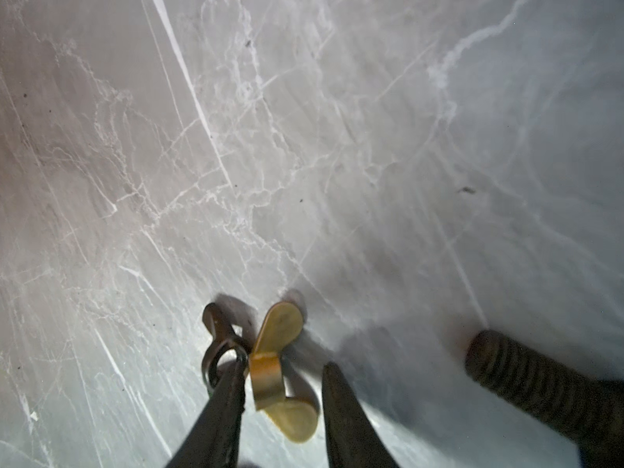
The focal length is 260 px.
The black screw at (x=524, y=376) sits 3.0 inches from the camera.
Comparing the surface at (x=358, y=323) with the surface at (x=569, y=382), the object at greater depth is the surface at (x=358, y=323).
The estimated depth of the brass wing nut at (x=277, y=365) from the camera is 3.8 inches.
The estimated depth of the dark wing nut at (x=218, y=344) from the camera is 3.9 inches.
